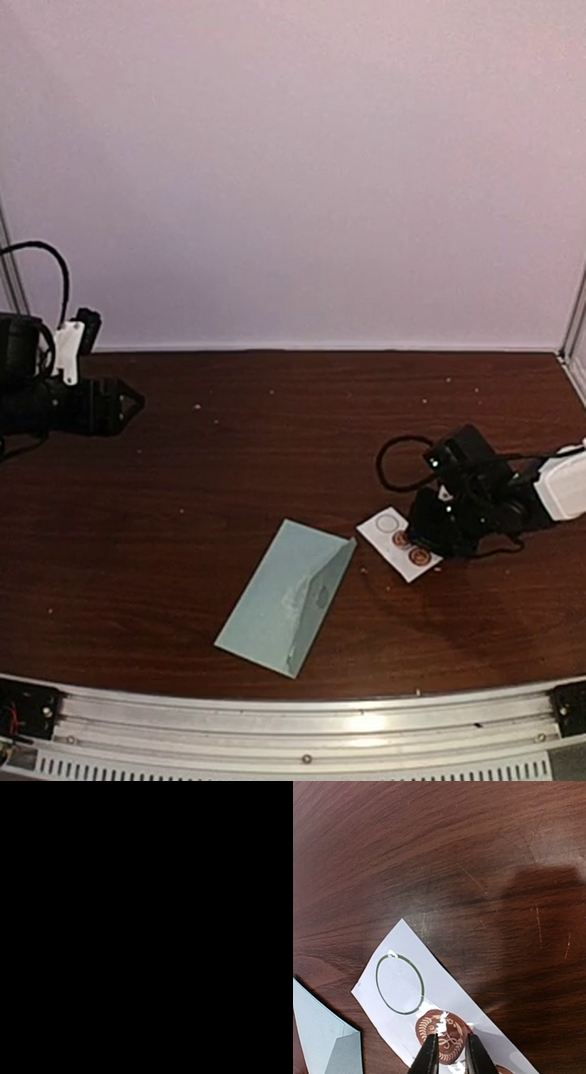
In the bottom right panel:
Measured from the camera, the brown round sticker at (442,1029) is 97mm away.
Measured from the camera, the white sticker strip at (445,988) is 97mm away.
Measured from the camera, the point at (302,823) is 158mm away.
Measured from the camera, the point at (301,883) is 160mm away.
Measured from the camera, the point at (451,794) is 88mm away.
